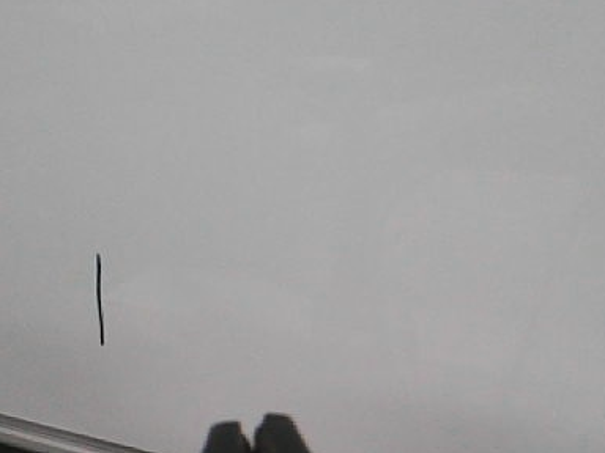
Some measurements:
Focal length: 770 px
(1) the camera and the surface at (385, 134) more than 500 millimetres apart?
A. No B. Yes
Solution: A
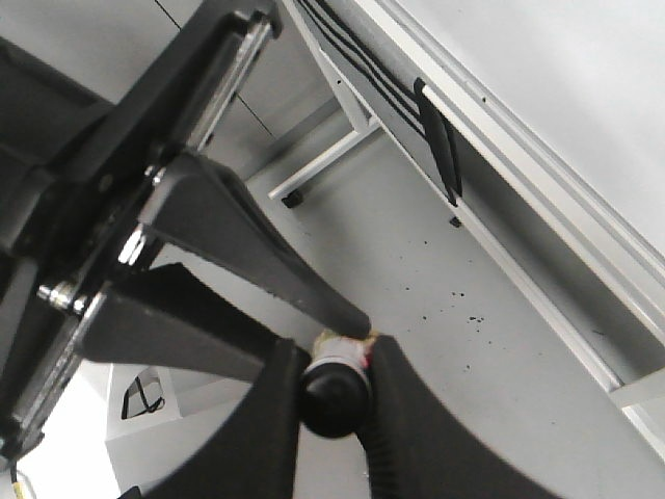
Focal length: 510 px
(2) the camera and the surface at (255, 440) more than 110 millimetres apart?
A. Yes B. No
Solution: B
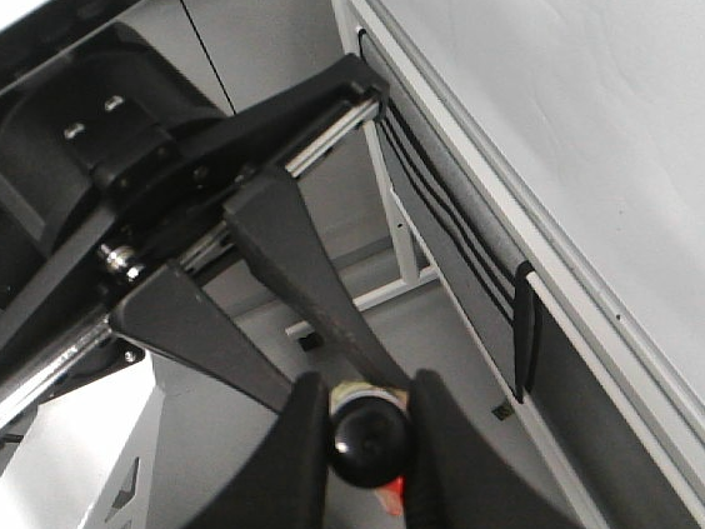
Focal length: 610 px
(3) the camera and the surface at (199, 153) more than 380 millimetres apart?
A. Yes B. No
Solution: B
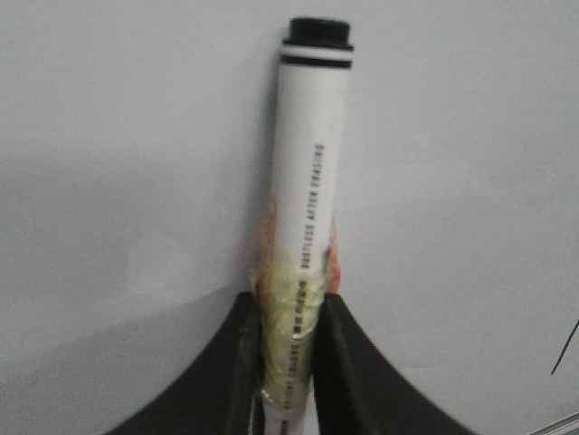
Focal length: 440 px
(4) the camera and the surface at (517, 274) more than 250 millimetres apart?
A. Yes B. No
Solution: B
